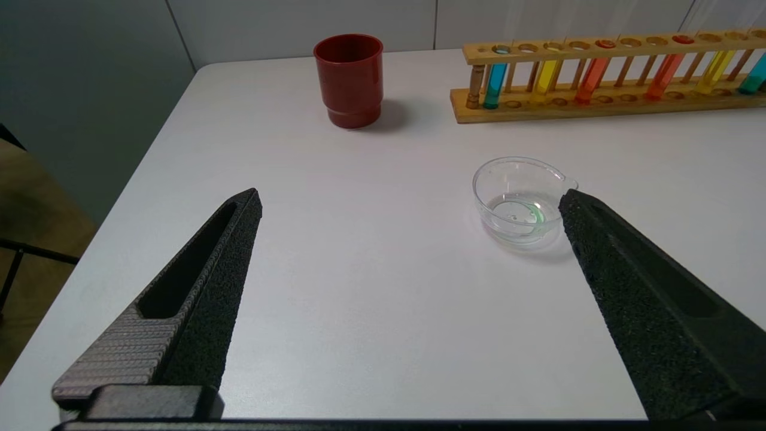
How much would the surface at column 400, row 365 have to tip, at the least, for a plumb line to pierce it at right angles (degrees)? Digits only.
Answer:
0
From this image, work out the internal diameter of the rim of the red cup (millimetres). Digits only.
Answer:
75
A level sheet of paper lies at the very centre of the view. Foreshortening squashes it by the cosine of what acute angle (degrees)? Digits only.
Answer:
42
